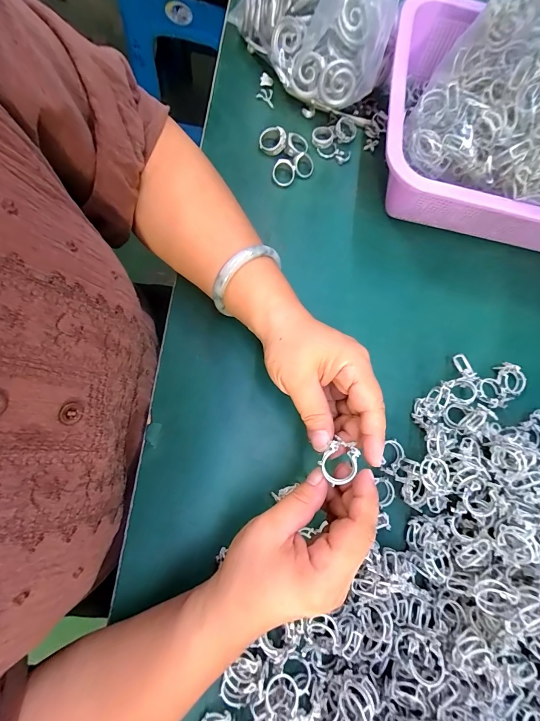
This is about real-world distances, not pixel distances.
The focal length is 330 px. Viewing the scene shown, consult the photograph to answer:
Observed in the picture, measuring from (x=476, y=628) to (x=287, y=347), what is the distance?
25.8 cm

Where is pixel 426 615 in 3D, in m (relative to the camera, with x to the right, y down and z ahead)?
(0.127, 0.207, 0.253)

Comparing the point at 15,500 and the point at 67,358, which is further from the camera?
the point at 67,358

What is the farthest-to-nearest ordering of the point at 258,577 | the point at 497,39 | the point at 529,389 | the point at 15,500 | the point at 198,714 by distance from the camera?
the point at 529,389 → the point at 497,39 → the point at 198,714 → the point at 258,577 → the point at 15,500

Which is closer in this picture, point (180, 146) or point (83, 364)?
point (83, 364)

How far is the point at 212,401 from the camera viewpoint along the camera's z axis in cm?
30.4

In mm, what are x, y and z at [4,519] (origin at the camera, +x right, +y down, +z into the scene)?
(-127, 77, 159)

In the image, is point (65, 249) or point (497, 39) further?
point (497, 39)

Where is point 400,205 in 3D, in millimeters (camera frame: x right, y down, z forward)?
(129, -151, 326)

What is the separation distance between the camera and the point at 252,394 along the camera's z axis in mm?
308

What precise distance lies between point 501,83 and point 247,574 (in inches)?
16.71

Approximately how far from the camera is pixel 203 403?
11.92 inches

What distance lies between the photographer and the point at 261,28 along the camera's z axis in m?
0.361

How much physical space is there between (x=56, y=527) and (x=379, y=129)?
18.36 inches

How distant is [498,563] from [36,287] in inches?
14.53

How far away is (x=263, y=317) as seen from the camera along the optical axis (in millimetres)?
250

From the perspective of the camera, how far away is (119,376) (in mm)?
223

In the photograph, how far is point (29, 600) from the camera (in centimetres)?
16.7

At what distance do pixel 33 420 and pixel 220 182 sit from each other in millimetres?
227

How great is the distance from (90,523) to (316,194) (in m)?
0.356

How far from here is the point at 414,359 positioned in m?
0.330

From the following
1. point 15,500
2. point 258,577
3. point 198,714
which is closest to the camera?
point 15,500

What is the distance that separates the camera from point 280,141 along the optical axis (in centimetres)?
35.2
